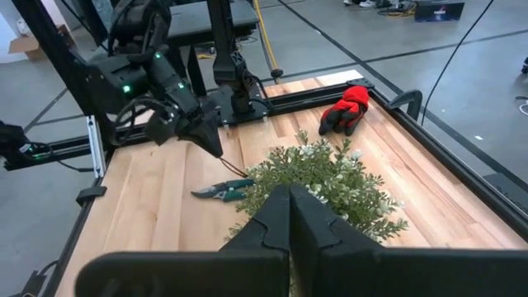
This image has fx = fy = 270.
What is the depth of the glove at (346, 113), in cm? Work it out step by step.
Real span ~ 7.0 cm
Edge pixels: (334, 105), (358, 121)
Apparent span = sqrt((358 - 334)**2 + (121 - 105)**2) = 29 px
Depth = focal length * real span / apparent span = 270 * 7.0 / 29 = 65.2 cm
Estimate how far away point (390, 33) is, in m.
3.562
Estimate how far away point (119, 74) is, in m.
0.374
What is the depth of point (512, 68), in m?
2.475
